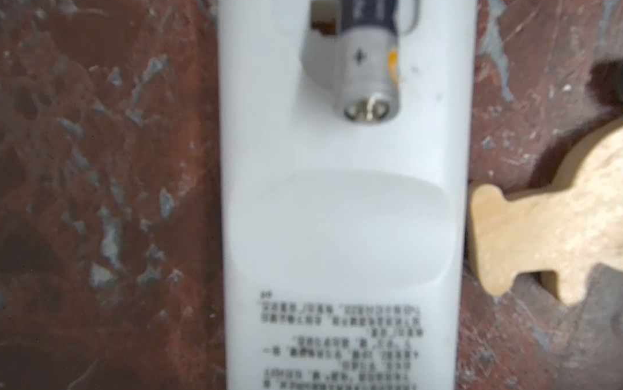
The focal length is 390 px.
**How far off is pixel (x=566, y=96) from whoever took this picture? I need it in centimeters.**
8cm

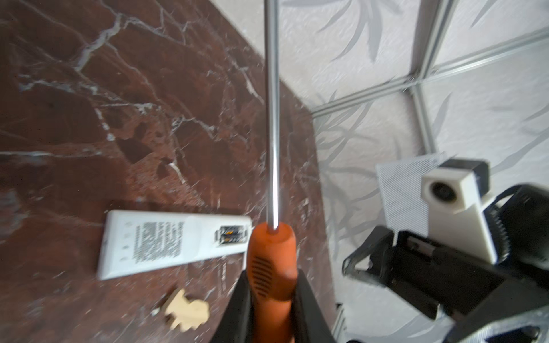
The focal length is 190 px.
**How far off is pixel (x=90, y=131) from whoever took this picture? I need it in centimeters.**
16cm

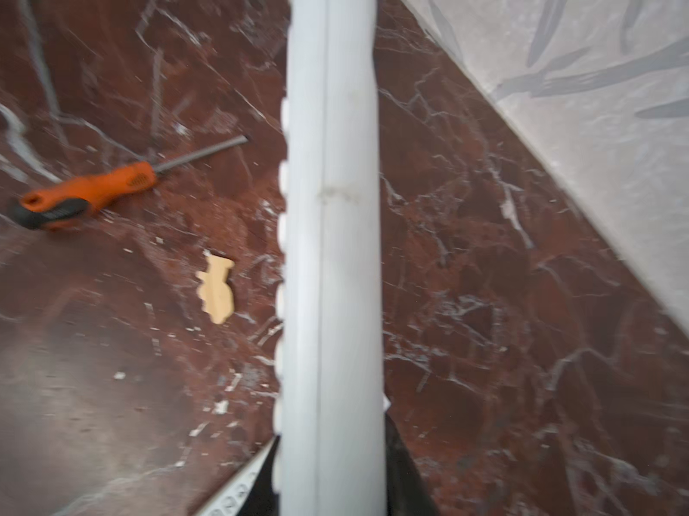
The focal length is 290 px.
**How far off is pixel (x=290, y=117) from whoever took this picture? I need it in centimeters.**
7cm

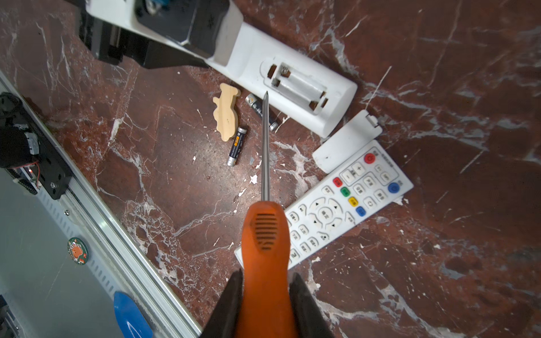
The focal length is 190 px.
**How far off is pixel (x=444, y=156) from whoever took this picture? I need it in centimeters.**
17cm

